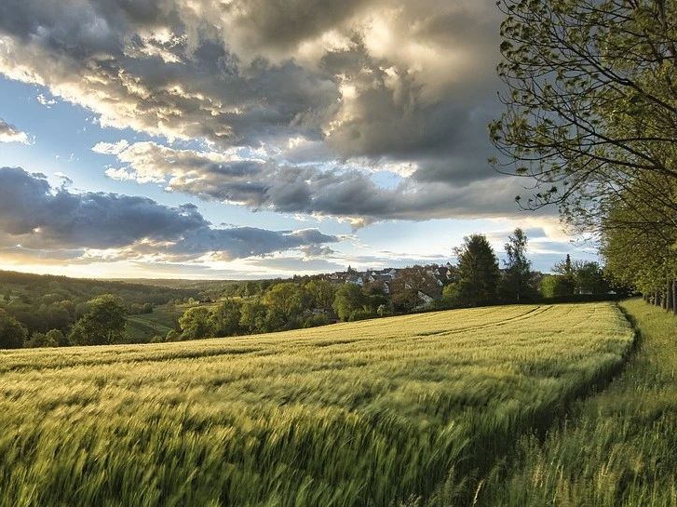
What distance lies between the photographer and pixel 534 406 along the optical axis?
7.54 metres

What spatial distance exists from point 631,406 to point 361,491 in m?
5.72

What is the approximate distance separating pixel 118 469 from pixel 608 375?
12134 mm

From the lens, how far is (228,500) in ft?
11.5

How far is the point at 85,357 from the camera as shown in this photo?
1413 centimetres

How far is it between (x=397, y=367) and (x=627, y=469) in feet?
17.9

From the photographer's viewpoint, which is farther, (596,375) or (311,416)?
(596,375)

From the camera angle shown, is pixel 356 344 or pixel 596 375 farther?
pixel 356 344

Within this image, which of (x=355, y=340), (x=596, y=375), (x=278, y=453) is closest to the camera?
(x=278, y=453)

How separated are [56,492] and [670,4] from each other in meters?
10.0

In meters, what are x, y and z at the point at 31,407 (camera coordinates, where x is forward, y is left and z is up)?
(4.92, 3.36, -1.69)

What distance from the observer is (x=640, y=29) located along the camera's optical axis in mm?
7214

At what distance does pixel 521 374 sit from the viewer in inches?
396

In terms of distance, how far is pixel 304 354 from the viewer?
578 inches

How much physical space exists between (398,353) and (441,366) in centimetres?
307

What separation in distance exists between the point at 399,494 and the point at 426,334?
2503cm

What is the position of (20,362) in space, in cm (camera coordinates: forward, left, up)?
(1204, 855, -293)

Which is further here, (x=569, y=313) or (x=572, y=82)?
(x=569, y=313)

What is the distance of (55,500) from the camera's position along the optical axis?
289 cm

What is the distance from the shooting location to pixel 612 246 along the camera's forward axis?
3832 cm

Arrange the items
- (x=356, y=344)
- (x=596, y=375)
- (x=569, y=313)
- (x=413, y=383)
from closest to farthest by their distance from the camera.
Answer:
(x=413, y=383)
(x=596, y=375)
(x=356, y=344)
(x=569, y=313)

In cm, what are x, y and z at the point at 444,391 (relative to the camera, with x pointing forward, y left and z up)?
(761, -152, -206)

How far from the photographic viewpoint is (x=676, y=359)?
565 inches
